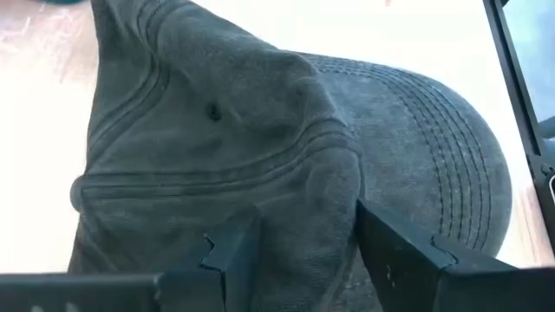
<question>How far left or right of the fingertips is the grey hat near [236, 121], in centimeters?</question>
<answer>Left 2.8 centimeters</answer>
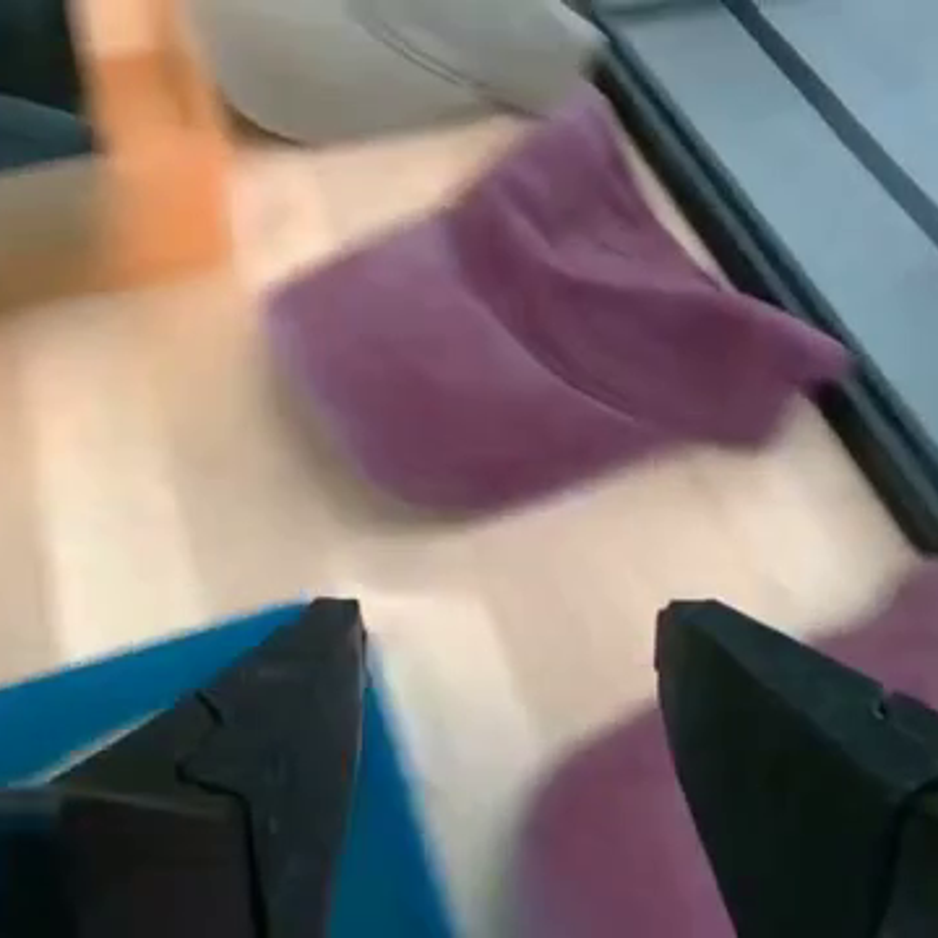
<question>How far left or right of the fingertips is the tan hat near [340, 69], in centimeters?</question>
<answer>Left 5.5 centimeters</answer>
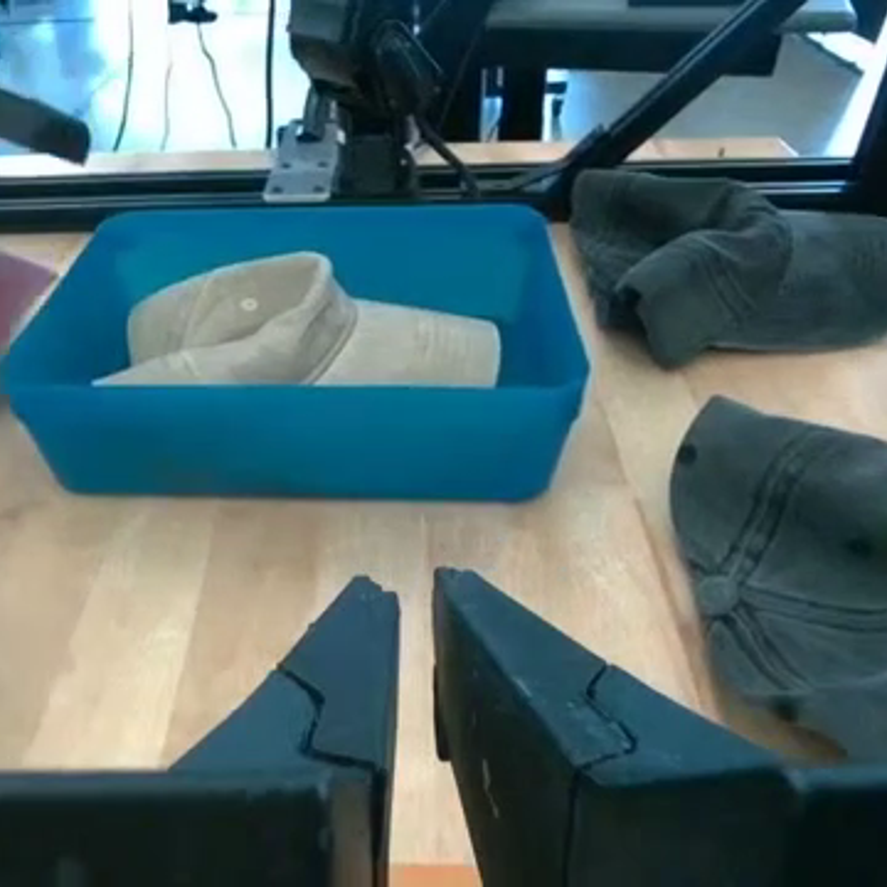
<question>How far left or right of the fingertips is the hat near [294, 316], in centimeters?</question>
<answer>Left 2.8 centimeters</answer>
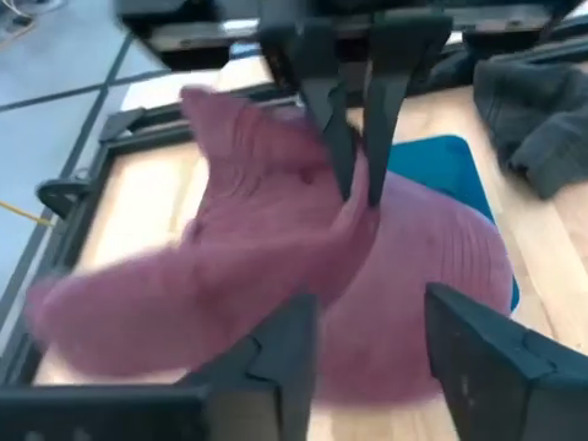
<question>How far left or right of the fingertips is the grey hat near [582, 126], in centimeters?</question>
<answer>Right 22.8 centimeters</answer>
